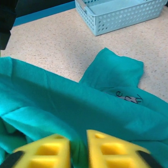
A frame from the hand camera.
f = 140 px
- Guess how far the point at 68,37 is from the lens.
- roughly 49.0 cm
- Is the point at 99,64 less than 25 cm from the camera? Write 1 for yes and 0 for no.
- 0
- Say which is more distant from the camera: the point at 129,89 or the point at 43,57.
- the point at 43,57
- How far does the point at 167,36 lie from the point of view of this shot?
- roughly 47.4 cm
- Am I right that the point at 115,142 is closer to the camera than the point at 50,31, or not? Write 1 for yes and 0 for no.
- 1
- Estimate how far the point at 43,57 lies from the point at 99,64 in the physical scene.
- roughly 18.7 cm
